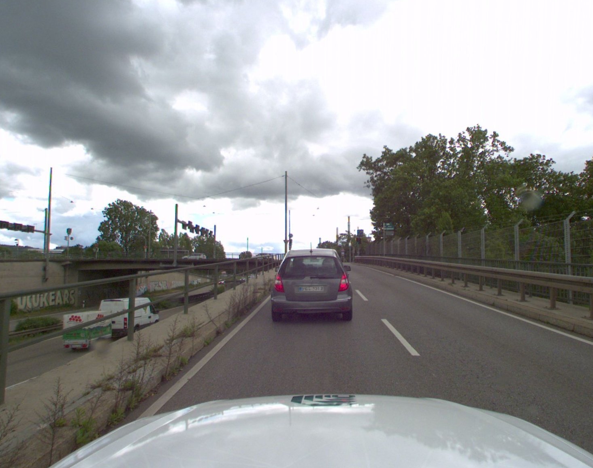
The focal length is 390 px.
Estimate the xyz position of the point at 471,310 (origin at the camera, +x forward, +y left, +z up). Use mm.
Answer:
(9322, -4334, -1851)

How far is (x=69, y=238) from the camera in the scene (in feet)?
184

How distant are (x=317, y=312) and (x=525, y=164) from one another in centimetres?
6078

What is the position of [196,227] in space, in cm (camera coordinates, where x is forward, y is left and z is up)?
(6557, 1608, 93)

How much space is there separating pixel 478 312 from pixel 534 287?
2834 millimetres

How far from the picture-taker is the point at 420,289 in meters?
14.3

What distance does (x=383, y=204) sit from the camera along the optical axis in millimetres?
35795

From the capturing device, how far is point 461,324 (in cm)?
764

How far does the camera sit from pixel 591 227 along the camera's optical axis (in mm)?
8573

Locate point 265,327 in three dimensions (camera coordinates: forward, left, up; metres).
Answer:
(7.83, 0.57, -1.84)

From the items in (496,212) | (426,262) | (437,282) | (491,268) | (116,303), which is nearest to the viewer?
(491,268)

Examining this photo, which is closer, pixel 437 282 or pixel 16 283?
pixel 437 282

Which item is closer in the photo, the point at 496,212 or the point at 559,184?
the point at 496,212

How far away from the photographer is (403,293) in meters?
13.1

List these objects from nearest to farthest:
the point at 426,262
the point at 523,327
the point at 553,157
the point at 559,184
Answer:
the point at 523,327 < the point at 426,262 < the point at 559,184 < the point at 553,157

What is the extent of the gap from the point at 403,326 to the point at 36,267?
54.6 metres

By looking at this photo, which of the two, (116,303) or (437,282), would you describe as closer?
(437,282)

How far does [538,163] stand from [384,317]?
5875 cm

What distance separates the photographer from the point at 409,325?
772cm

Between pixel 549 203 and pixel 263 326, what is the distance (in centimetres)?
5735

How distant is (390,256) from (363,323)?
24.4 metres

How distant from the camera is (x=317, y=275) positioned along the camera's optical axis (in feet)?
26.5

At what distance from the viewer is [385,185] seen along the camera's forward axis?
41.2 meters
